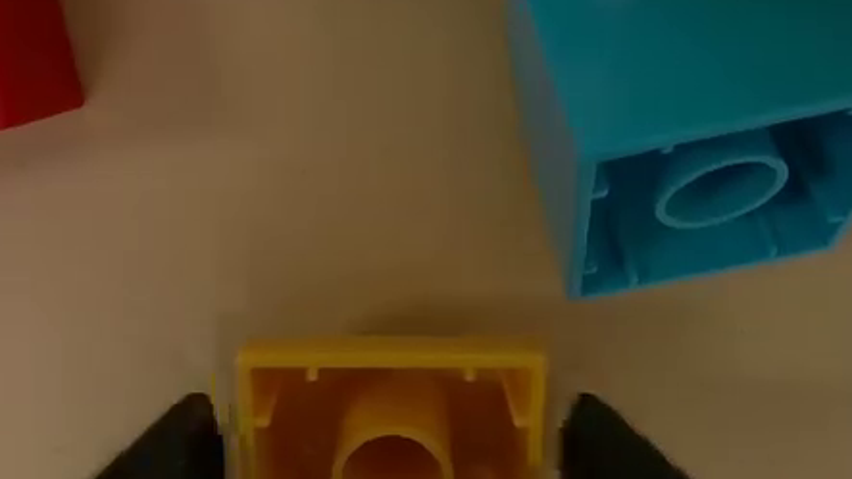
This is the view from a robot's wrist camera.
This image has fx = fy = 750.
Which is closer to the gripper's jaws: the cyan block @ x=726, y=14, or the yellow block @ x=393, y=356?

yellow block

